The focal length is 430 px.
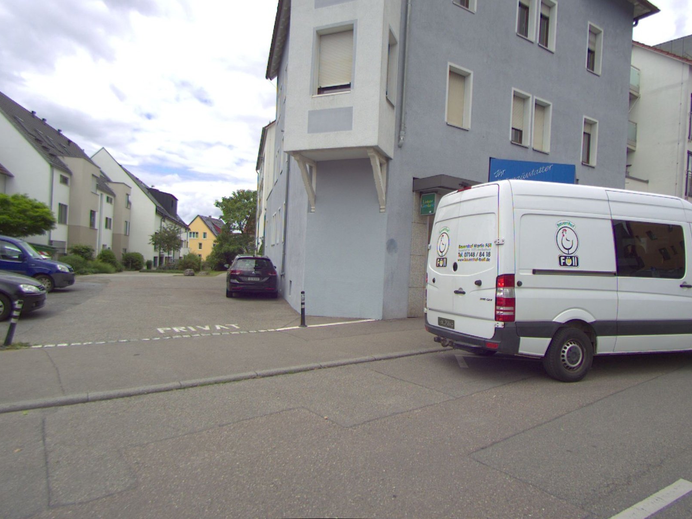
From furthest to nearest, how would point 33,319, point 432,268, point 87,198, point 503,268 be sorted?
point 87,198, point 33,319, point 432,268, point 503,268

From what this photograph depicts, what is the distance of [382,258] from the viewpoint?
410 inches

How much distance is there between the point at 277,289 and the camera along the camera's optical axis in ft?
55.1

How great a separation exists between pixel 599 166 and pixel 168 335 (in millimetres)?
15406

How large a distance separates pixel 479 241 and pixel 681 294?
11.0ft

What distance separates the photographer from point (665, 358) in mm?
7190

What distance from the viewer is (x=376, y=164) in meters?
9.95

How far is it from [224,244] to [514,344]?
4926cm

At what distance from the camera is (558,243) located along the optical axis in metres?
5.76

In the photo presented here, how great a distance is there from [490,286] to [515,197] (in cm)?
116

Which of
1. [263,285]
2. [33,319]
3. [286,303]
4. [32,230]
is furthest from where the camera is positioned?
[32,230]

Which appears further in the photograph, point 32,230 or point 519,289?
point 32,230

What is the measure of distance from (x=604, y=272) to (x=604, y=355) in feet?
6.86

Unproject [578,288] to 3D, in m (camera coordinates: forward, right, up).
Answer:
(5.83, 3.09, -0.37)

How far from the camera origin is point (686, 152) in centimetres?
2277

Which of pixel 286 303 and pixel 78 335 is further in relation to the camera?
pixel 286 303

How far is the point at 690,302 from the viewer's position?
21.6ft

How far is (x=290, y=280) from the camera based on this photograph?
42.8ft

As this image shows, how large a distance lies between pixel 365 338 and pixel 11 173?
31.4 meters

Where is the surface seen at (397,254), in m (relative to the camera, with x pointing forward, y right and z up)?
(10.69, 1.26, 0.13)

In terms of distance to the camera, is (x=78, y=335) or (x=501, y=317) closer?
(x=501, y=317)

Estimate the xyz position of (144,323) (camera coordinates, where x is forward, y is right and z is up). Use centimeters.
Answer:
(872, -422, -129)

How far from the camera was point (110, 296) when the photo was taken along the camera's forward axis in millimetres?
12777
